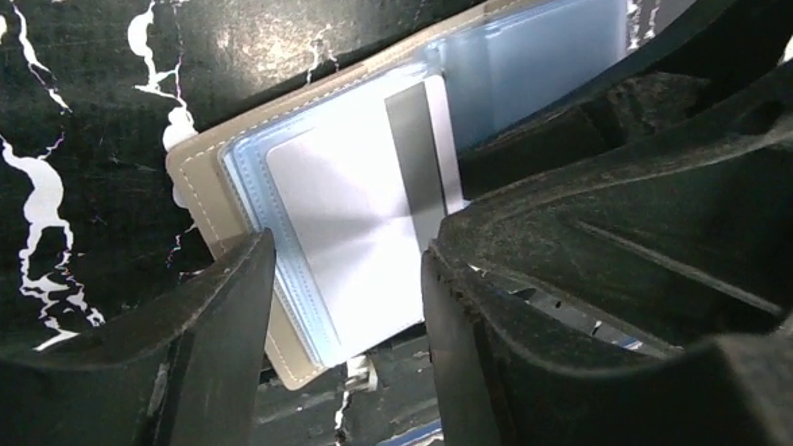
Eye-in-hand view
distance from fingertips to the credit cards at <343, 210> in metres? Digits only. 0.011
